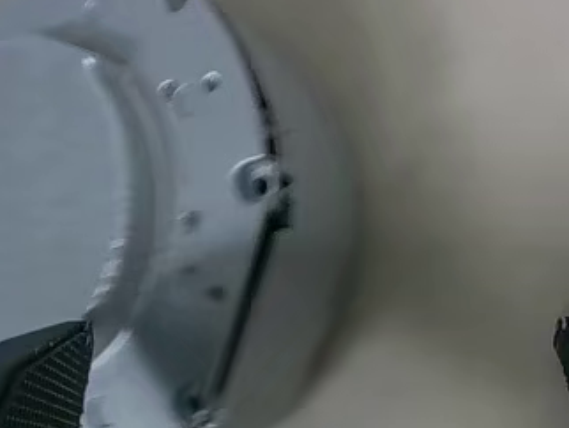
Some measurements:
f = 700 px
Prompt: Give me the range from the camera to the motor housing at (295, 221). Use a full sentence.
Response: Seen from the camera, the motor housing at (295, 221) lies at a depth of 10.5 cm.

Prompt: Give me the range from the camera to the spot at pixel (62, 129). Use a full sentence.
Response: Seen from the camera, the spot at pixel (62, 129) lies at a depth of 11.2 cm.

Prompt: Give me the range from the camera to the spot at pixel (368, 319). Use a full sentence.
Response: Seen from the camera, the spot at pixel (368, 319) lies at a depth of 12.4 cm.

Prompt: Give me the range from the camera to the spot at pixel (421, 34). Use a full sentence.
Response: Seen from the camera, the spot at pixel (421, 34) lies at a depth of 12.6 cm.

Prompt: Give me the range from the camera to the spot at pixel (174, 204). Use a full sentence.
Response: Seen from the camera, the spot at pixel (174, 204) lies at a depth of 10.5 cm.

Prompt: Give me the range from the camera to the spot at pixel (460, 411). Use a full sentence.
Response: Seen from the camera, the spot at pixel (460, 411) lies at a depth of 11.1 cm.

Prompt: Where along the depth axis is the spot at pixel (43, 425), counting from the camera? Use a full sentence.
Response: The z-distance from the camera to the spot at pixel (43, 425) is 7.8 cm.

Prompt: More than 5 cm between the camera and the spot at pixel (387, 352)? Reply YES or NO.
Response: YES

